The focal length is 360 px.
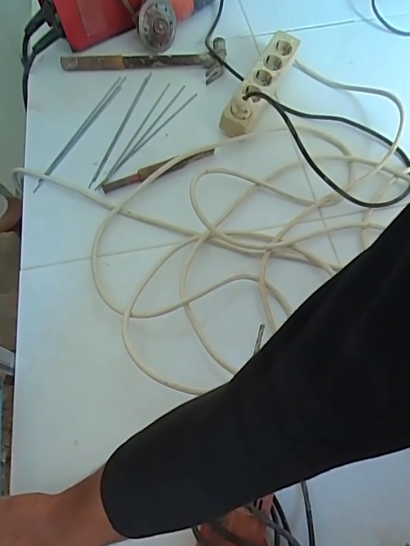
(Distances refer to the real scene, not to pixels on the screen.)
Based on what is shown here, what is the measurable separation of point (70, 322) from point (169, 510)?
1.122ft

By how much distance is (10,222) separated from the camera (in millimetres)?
986

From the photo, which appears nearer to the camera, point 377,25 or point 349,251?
point 349,251

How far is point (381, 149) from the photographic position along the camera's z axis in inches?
25.93

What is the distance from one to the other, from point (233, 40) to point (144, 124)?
291 mm

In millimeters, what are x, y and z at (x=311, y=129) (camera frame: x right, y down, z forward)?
(199, -269, 672)

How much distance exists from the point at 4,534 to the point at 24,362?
0.234m

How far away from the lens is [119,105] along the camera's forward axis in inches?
29.64

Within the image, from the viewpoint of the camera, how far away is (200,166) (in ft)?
2.070

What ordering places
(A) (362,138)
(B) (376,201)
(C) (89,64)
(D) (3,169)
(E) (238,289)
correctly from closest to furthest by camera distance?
(E) (238,289)
(B) (376,201)
(A) (362,138)
(C) (89,64)
(D) (3,169)

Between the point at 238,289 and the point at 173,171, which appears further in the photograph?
the point at 173,171

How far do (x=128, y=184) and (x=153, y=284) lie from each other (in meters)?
0.184

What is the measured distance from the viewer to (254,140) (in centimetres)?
64.9

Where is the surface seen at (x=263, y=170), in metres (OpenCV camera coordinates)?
(0.108, -0.190, 0.669)

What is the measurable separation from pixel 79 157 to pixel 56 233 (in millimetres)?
157

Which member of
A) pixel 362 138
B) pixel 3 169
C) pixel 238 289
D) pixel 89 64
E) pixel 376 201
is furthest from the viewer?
pixel 3 169

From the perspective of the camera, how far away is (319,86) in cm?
71.1

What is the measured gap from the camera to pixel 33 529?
0.319 meters

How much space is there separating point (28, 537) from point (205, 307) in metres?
0.323

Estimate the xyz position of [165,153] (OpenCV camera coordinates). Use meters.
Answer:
(-0.078, -0.235, 0.704)

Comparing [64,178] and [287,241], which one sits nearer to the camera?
[287,241]

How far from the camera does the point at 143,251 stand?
0.594m

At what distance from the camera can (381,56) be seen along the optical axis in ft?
2.745
